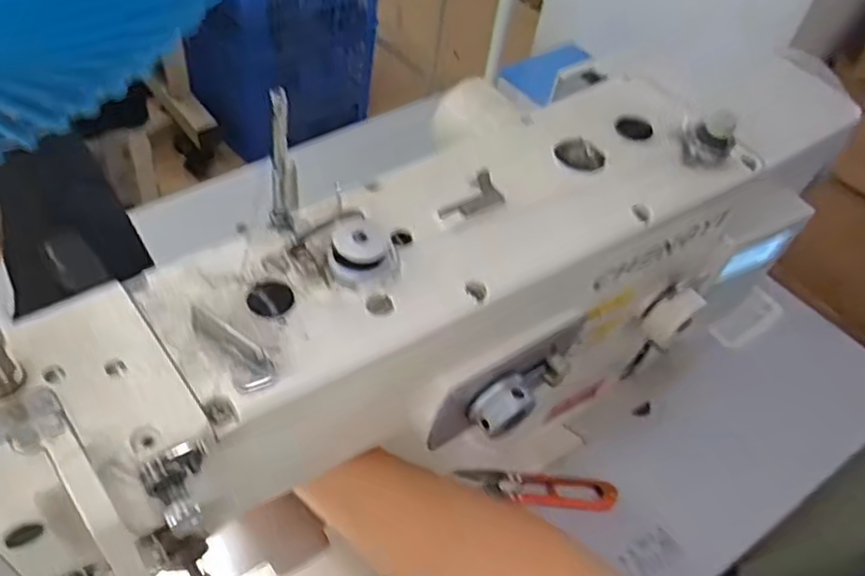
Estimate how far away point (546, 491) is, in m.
0.50
